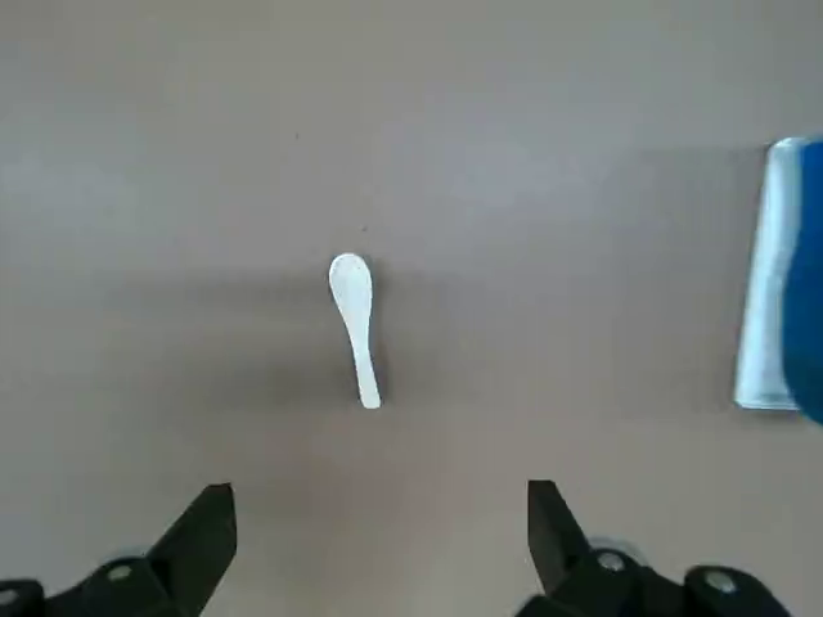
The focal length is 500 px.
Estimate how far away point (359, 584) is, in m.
0.502
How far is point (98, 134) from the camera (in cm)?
43.4
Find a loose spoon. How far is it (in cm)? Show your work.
Pixel: (354, 323)
Endpoints: (343, 253), (380, 388)
Apparent size = sqrt((380 - 343)^2 + (388 - 253)^2) = 140 px
Real size: about 13.0 cm
Distance = focal length * real size / apparent size = 500 * 13.0 / 140 = 46.4 cm
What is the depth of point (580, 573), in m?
0.093
